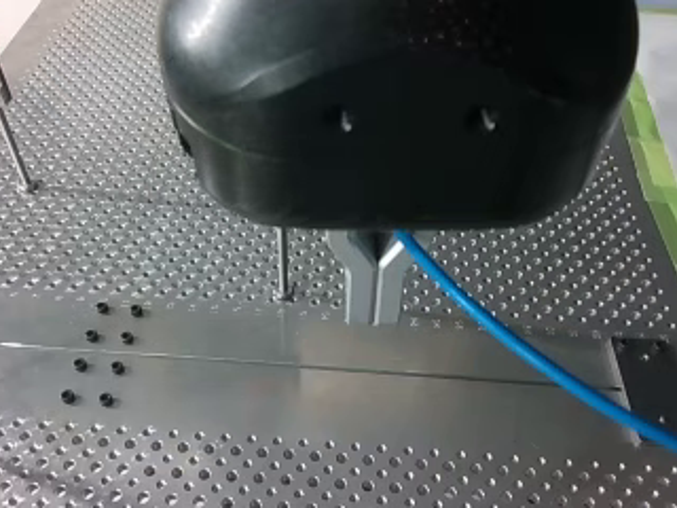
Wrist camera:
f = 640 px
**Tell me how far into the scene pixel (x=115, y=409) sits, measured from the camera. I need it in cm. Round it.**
Approximately 50 centimeters

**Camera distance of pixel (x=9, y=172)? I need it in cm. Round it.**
Approximately 69 centimeters

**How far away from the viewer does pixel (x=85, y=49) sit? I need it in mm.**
Approximately 865 millimeters

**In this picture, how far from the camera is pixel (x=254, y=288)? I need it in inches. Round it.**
Approximately 23 inches

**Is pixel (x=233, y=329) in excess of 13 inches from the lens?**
Yes

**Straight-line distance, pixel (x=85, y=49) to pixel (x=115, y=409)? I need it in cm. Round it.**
Approximately 56 centimeters

